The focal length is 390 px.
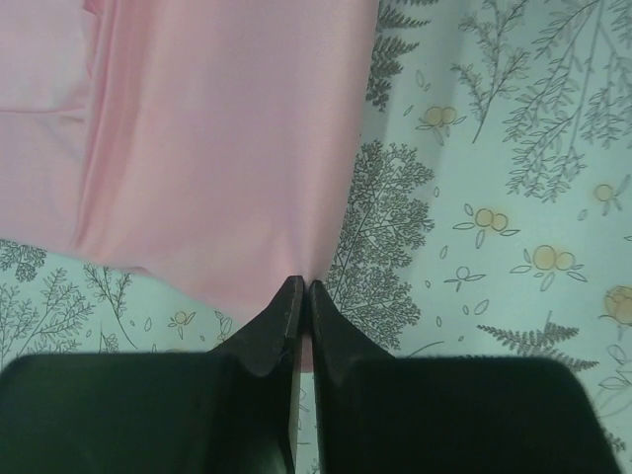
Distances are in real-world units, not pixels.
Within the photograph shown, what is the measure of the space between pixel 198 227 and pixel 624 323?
0.759 feet

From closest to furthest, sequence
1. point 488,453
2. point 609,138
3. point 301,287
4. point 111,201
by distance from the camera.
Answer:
point 488,453 < point 301,287 < point 609,138 < point 111,201

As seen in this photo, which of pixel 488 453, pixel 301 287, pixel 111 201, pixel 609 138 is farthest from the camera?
pixel 111 201

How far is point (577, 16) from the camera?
193mm

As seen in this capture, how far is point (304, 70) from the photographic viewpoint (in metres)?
0.195

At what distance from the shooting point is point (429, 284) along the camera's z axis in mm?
211

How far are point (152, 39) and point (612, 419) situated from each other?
324mm

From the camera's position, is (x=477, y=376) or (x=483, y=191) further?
(x=483, y=191)

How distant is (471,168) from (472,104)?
0.034m

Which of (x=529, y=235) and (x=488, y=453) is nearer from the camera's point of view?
(x=488, y=453)

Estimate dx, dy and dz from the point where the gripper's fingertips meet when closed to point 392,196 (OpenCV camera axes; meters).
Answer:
(0.048, -0.042, 0.064)

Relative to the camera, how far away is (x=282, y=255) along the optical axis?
0.212 meters

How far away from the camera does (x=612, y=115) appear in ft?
0.630

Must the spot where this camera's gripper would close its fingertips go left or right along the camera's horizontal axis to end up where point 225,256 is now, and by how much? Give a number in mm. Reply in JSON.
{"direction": "left", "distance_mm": 46}

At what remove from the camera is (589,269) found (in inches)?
7.72

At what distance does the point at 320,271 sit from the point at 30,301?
0.219 metres

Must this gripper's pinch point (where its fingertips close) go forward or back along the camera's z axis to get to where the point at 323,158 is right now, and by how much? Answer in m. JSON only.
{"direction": "forward", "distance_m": 0.026}

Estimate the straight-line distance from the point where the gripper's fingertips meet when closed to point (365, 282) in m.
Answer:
0.076

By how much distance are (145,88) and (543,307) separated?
0.828ft

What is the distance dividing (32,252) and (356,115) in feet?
0.765

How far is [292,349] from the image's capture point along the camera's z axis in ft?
0.268

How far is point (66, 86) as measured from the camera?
0.761ft

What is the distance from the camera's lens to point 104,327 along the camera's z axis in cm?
25.0

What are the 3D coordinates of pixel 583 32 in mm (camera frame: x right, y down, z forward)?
(139, -105, 193)

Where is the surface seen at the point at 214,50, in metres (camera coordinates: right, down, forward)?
(-0.052, -0.106, 0.215)

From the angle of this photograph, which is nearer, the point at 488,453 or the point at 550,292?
the point at 488,453

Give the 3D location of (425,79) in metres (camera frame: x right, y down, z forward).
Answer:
(0.063, -0.087, 0.208)
